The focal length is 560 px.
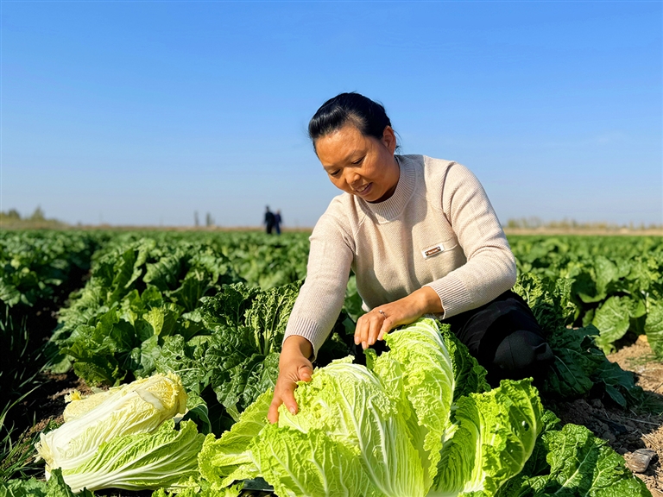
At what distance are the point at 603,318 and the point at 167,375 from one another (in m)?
4.99

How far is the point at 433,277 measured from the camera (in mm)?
3217

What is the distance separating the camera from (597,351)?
13.0 ft

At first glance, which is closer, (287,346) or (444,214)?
(287,346)

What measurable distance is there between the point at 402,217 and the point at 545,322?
1.52 metres

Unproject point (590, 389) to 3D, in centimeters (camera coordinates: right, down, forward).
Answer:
(166, 90, 357)

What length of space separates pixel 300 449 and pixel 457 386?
28.4 inches

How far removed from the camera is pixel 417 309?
98.1 inches

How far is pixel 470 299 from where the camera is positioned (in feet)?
8.82

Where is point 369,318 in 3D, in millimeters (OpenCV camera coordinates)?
(163, 299, 2371)

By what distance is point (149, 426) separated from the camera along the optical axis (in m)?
2.62

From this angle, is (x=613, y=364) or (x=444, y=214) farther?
(x=613, y=364)

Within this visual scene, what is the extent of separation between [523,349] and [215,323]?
176 cm

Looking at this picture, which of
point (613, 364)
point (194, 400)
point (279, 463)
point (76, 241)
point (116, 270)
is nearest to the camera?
point (279, 463)

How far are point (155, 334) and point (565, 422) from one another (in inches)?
112

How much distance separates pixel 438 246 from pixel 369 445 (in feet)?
4.81

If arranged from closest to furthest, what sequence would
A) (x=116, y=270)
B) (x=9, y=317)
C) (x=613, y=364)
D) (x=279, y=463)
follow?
(x=279, y=463), (x=613, y=364), (x=9, y=317), (x=116, y=270)

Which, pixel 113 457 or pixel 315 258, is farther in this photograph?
pixel 315 258

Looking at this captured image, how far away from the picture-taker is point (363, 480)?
1903 mm

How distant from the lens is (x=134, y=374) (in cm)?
378

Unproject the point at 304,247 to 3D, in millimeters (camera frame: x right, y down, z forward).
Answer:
(-656, -31, 13461)

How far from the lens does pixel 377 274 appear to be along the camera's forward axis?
322 centimetres

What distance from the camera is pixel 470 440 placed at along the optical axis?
1955 millimetres
